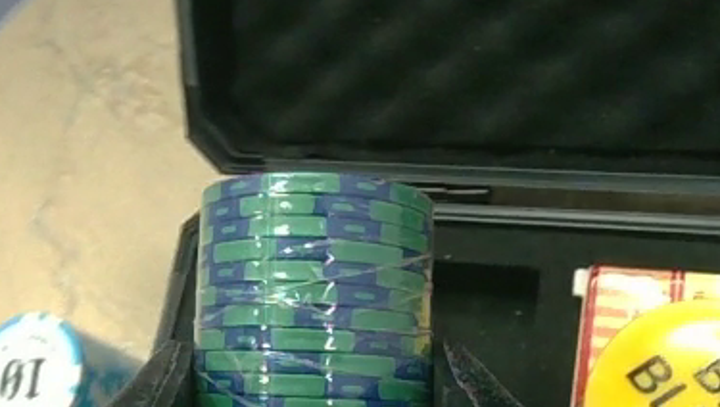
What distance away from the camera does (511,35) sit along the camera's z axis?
238 mm

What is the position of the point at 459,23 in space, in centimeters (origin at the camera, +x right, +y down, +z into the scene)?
(2.8, -5.0, 24.2)

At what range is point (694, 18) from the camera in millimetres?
221

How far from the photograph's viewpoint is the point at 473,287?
0.237 metres

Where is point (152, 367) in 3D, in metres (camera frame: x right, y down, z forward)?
(-0.031, 0.025, 0.123)

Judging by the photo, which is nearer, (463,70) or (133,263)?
(463,70)

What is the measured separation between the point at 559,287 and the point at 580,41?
68mm

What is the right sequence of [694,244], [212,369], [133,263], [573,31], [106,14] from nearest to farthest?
[212,369]
[694,244]
[573,31]
[133,263]
[106,14]

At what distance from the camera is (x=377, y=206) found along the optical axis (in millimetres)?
133

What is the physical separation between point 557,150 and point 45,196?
0.221m

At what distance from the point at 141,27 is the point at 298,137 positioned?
146 mm

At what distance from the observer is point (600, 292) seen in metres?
0.203

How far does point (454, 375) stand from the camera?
120 mm

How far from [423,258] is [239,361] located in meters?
0.034

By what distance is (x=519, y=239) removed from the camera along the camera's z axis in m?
0.224

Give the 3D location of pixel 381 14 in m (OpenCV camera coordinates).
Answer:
(0.006, -0.055, 0.250)

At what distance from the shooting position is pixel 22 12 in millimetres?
403

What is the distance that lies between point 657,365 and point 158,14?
27.5 cm

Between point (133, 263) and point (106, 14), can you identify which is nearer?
point (133, 263)

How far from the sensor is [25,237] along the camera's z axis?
34.4 cm

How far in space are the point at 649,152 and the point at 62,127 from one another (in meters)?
0.248

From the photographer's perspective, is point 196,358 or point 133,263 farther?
point 133,263

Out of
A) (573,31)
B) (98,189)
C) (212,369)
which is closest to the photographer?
(212,369)
